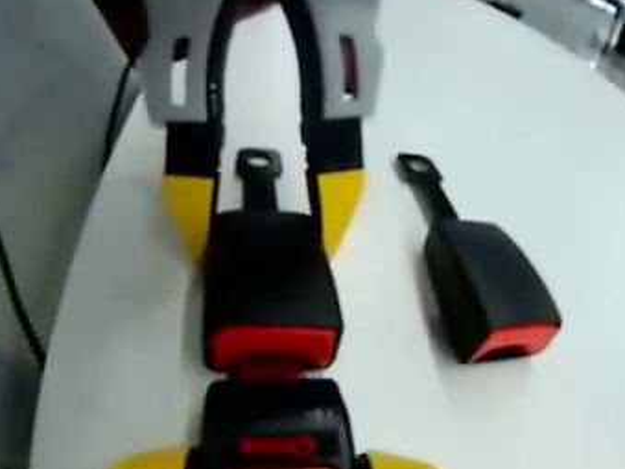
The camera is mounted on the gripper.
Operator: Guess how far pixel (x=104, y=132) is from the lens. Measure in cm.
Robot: Around 25.9 cm.
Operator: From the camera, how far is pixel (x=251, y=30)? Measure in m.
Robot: Pixel (x=251, y=30) sits about 0.470 m away.
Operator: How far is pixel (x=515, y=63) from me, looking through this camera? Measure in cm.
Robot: About 60.1 cm from the camera.
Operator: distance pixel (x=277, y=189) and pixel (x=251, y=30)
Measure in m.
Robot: Approximately 0.354 m.
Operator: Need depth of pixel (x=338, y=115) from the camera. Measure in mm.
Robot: 149 mm, roughly.
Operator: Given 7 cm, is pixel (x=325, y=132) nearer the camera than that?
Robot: Nope.
